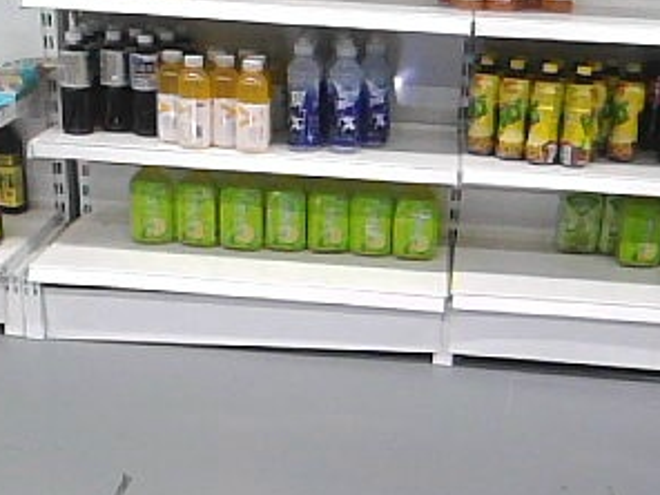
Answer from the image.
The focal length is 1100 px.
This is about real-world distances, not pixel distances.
The straight-line distance between point 101,366 and point 393,199 is 0.71m.
Along the camera's viewing axis, point 580,94 is 2.21m out.
distance from point 493,146 to point 335,398 is roughly 0.63m
The straight-line distance between point 580,94 and point 489,257 is 0.44m.
The camera is separated from point 386,148 by 2.37m.
The distance from the camera to point 489,257 is 2.46m.
